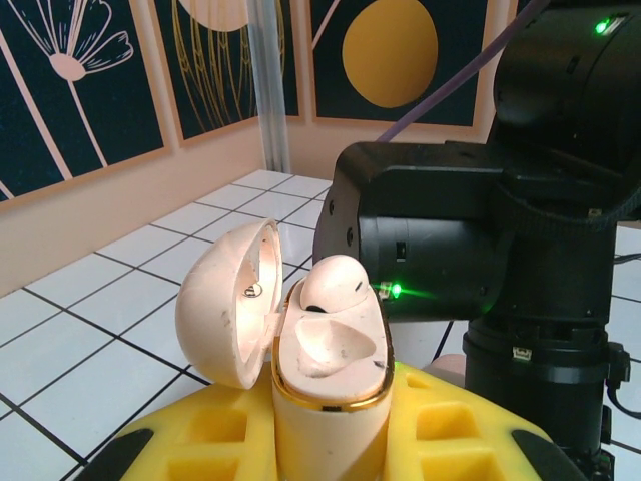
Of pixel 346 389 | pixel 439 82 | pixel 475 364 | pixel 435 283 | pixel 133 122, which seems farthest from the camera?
pixel 439 82

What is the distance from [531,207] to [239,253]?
0.106 meters

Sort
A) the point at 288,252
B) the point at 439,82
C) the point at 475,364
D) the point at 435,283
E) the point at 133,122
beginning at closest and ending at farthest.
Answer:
the point at 435,283 → the point at 475,364 → the point at 288,252 → the point at 133,122 → the point at 439,82

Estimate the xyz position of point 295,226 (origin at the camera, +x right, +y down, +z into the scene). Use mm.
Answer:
(-35, -25, 618)

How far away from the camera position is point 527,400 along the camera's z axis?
6.40 inches

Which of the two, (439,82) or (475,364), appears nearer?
(475,364)

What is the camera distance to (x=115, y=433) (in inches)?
12.35

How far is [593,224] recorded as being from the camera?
139 millimetres

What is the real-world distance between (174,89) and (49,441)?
53.1cm

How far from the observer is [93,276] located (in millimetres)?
523

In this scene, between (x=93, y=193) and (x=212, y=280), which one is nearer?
(x=212, y=280)

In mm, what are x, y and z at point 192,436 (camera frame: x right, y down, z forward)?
(-21, 32, 65)

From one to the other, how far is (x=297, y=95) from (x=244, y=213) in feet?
1.003

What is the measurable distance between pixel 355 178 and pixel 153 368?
32.1cm

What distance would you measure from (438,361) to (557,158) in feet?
0.774

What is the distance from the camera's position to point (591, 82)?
0.126 metres

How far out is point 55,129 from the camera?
1.662 feet

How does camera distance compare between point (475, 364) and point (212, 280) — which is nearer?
point (212, 280)

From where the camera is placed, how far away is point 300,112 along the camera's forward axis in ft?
2.730

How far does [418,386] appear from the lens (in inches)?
3.10

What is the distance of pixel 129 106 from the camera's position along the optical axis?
0.588m

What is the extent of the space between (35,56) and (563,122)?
57.1 cm

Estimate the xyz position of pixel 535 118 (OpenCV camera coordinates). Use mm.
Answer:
(85, -48, 154)
